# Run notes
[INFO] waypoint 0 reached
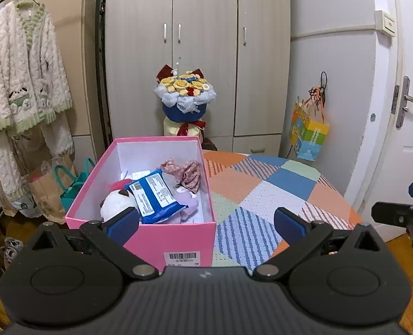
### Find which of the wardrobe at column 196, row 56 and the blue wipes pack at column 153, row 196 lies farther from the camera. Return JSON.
{"value": "wardrobe"}

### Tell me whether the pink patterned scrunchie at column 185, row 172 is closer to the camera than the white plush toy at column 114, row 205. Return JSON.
{"value": false}

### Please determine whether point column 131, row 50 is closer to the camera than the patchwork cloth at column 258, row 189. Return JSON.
{"value": false}

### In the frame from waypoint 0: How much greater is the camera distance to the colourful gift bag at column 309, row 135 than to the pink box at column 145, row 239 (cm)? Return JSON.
{"value_cm": 60.8}

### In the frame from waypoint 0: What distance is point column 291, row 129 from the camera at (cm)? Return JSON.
{"value_cm": 106.4}

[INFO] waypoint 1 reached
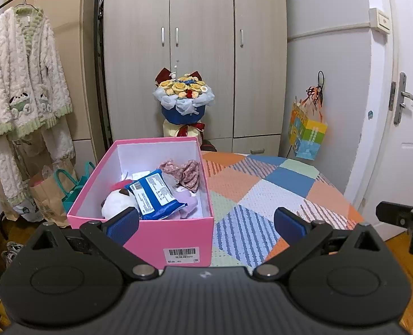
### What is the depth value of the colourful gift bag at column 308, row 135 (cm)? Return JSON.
{"value_cm": 86.9}

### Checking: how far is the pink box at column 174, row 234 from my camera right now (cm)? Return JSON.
{"value_cm": 25.9}

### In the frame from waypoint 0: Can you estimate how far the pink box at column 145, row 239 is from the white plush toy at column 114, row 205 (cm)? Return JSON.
{"value_cm": 11.0}

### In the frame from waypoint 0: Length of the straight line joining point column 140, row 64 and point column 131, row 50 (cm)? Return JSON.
{"value_cm": 8.8}

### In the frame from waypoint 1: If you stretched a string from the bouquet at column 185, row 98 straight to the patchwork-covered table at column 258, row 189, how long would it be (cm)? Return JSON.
{"value_cm": 52.0}

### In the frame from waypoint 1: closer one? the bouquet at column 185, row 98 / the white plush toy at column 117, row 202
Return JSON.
{"value": "white plush toy"}

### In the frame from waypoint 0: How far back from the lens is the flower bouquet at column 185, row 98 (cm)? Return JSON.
{"value_cm": 81.6}

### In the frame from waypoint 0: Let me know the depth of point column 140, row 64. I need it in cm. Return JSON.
{"value_cm": 94.6}

